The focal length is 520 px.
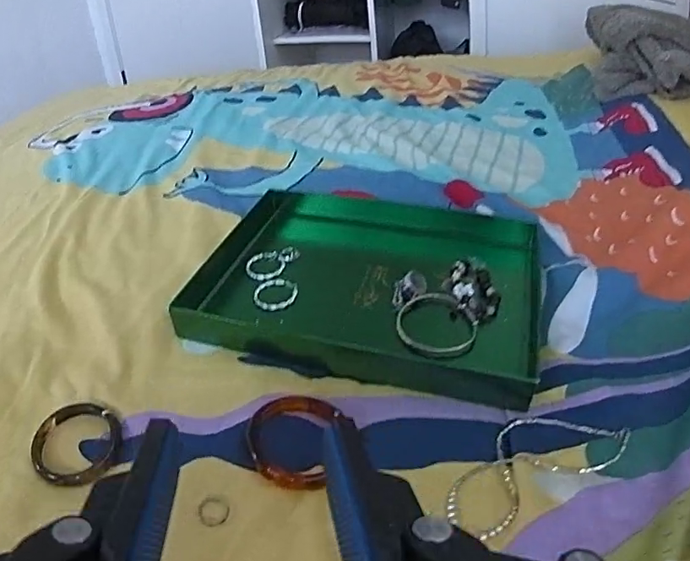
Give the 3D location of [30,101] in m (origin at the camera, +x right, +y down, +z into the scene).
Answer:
(-1.416, -0.853, 1.974)

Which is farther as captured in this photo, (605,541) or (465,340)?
(465,340)

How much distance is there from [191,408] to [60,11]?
2511 mm

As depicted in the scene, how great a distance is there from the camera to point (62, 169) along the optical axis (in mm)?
759

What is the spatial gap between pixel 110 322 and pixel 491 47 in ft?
4.765

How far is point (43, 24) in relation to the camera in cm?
193.5

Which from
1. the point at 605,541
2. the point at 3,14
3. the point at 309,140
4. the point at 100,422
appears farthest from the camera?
the point at 3,14

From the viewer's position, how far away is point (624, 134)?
0.673 m

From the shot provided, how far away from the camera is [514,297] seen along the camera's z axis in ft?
1.523

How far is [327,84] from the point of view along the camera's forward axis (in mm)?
1029

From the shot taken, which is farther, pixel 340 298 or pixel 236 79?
pixel 236 79

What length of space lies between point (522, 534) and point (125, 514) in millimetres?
276

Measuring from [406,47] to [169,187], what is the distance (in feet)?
4.443

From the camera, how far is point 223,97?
39.18 inches

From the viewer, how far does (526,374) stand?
15.15 inches

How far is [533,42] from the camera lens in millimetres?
1419

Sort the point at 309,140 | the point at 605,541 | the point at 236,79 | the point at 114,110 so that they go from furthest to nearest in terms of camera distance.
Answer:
the point at 236,79 → the point at 114,110 → the point at 309,140 → the point at 605,541

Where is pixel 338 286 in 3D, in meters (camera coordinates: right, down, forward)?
(-0.006, 0.006, 0.483)

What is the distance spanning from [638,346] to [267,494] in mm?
314

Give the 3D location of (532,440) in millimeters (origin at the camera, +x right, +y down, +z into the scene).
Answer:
(135, 109, 336)

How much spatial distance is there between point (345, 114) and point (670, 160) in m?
0.526

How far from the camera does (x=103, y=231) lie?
58.0 centimetres

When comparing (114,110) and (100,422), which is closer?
(100,422)
